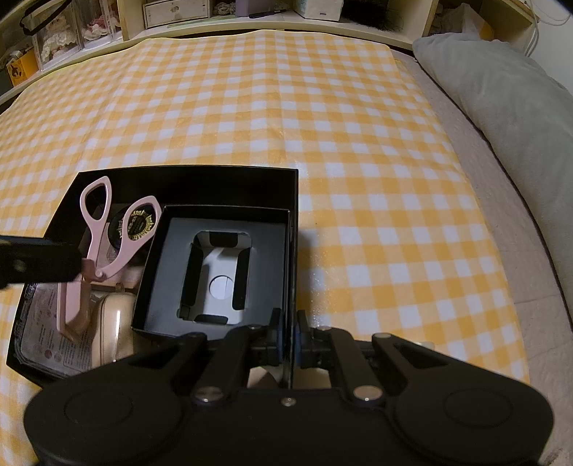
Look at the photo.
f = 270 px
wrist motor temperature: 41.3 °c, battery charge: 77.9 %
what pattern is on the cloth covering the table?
a checked gingham pattern
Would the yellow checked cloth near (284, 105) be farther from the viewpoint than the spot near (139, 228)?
Yes
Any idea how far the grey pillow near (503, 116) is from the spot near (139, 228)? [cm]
50.1 cm
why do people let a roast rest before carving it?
resting helps the meat hold onto its juices when it's cut.
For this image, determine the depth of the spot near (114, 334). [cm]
13.9 cm
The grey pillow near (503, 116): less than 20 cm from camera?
No
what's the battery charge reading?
77.9 %
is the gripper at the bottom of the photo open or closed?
it looks closed
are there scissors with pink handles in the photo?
yes, there's a pink-handled pair in the black box.
